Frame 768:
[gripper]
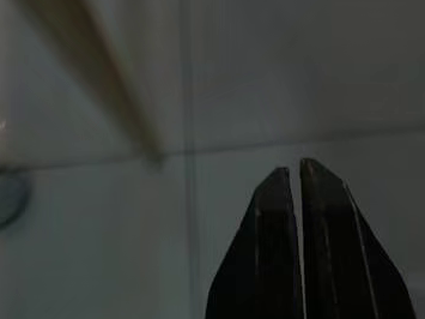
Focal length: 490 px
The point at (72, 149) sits eighty-three centimetres from the camera.
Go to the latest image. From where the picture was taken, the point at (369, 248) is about eight centimetres away.
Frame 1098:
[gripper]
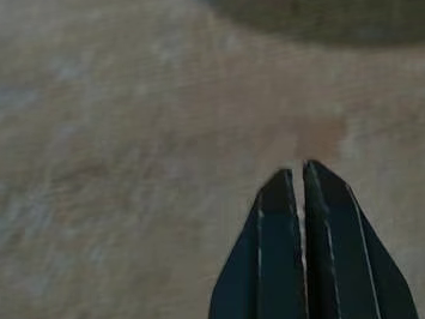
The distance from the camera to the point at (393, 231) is eleven centimetres.
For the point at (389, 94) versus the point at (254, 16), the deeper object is the point at (254, 16).
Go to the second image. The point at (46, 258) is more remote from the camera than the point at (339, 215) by five centimetres.
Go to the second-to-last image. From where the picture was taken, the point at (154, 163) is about seventy-seven centimetres away.
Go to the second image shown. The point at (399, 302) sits seven centimetres from the camera.
